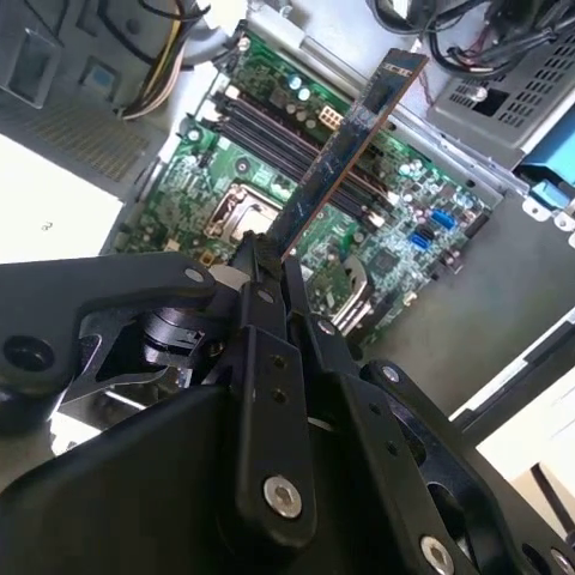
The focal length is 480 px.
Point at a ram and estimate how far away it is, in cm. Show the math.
Location: (351, 137)
Endpoints: (277, 246), (410, 53)
Apparent size = √((410 − 277)² + (246 − 53)²) = 234 px
Physical size ≈ 7.2 cm
Depth = focal length × physical size ÷ apparent size = 480 × 7.2 ÷ 234 = 14.8 cm
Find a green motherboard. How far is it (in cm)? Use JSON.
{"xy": [397, 252], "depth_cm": 40.5}
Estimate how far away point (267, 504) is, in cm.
6.1
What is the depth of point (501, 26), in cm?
30.7
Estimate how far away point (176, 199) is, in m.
0.383
